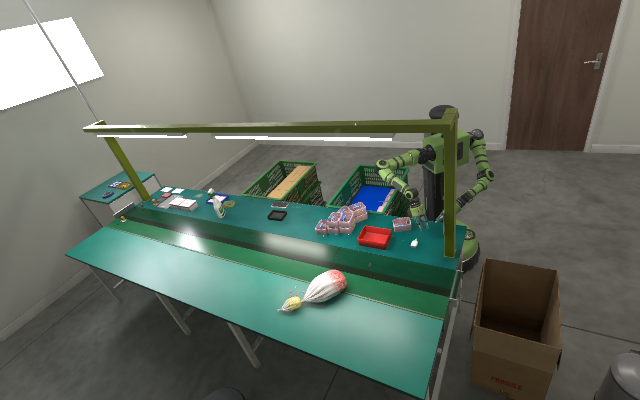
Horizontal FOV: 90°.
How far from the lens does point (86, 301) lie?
3.448m

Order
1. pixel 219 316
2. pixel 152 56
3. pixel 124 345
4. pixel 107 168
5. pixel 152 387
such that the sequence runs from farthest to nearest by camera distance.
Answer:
pixel 152 56 > pixel 107 168 > pixel 124 345 > pixel 152 387 > pixel 219 316

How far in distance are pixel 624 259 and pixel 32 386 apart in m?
4.870

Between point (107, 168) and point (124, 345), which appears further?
point (107, 168)

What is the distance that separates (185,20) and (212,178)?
2308mm

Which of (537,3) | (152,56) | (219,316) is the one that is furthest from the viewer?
(152,56)

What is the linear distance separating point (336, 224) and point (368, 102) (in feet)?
9.517

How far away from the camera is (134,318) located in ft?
10.135

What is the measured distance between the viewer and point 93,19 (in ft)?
11.858

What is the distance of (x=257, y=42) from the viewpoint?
490.5 centimetres

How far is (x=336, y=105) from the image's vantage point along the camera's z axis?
4895 millimetres

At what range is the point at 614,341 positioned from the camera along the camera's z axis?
2.026 m

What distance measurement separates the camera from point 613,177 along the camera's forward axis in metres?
3.263

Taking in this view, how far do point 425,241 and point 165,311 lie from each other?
2.506 m

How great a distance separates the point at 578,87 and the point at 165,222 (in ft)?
14.417

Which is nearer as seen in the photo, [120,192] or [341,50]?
[120,192]

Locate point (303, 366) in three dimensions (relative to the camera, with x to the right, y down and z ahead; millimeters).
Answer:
(-119, 1201, 2331)

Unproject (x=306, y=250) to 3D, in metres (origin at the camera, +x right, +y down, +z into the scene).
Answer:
(-0.093, 0.347, 2.220)

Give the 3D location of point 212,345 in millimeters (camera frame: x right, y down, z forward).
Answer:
(-881, 1192, 2647)

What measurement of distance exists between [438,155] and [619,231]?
73.41 inches

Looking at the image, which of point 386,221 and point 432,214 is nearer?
point 386,221

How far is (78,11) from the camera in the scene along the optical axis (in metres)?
3.486

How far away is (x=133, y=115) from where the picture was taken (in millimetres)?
4101
